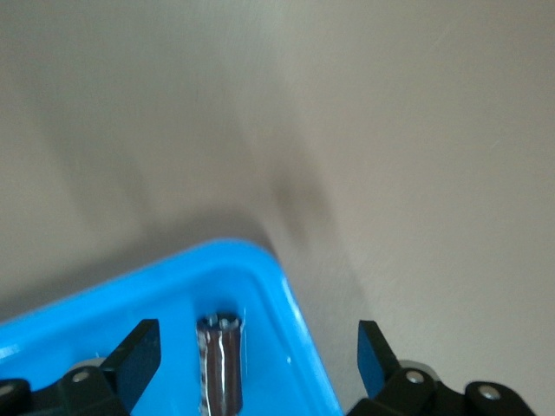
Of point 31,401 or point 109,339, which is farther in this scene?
point 109,339

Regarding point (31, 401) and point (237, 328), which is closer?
point (31, 401)

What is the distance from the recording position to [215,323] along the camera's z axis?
0.702 ft

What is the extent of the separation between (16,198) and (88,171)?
0.169 feet

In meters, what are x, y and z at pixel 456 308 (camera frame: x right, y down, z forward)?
(0.123, 0.067, 0.232)

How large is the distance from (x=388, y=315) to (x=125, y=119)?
8.59 inches

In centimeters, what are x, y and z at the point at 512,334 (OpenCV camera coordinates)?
(16.5, 8.7, 23.5)

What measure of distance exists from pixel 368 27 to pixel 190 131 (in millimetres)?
129

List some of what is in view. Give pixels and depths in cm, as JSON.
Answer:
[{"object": "tray", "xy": [295, 347], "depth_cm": 20.1}, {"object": "dark electrolytic capacitor", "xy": [220, 368], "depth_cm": 20.6}]

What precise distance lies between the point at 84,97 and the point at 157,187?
0.07 metres

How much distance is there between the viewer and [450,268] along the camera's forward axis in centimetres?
22.8

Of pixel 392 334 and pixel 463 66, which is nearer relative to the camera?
pixel 463 66

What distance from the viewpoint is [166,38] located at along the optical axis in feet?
0.67

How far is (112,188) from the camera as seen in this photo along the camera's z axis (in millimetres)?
217

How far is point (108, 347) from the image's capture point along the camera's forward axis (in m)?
0.23

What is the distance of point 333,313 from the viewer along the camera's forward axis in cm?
23.1

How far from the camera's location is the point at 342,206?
8.71 inches

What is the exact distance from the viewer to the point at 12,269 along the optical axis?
223mm
